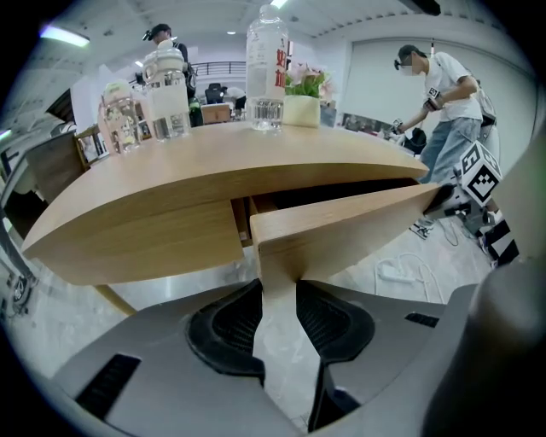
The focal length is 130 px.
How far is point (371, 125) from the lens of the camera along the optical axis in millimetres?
1876

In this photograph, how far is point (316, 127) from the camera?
28.8 cm

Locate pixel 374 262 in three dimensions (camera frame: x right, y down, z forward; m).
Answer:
(0.451, 0.209, 0.498)

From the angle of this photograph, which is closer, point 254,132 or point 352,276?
point 254,132

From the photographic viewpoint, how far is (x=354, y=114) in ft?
6.716

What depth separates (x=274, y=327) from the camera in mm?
329

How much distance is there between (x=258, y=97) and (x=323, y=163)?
17.4 cm

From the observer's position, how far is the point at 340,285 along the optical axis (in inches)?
17.00

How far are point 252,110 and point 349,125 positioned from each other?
10.575 ft

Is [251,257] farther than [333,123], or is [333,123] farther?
[333,123]

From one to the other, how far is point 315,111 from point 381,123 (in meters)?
2.810

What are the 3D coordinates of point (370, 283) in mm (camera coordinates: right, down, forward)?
(384, 272, 426)

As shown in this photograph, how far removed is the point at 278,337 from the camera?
0.306 metres

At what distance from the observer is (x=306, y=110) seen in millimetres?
254

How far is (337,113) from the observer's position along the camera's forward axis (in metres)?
2.305

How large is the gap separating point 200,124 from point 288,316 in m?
4.277

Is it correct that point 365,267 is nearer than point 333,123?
Yes
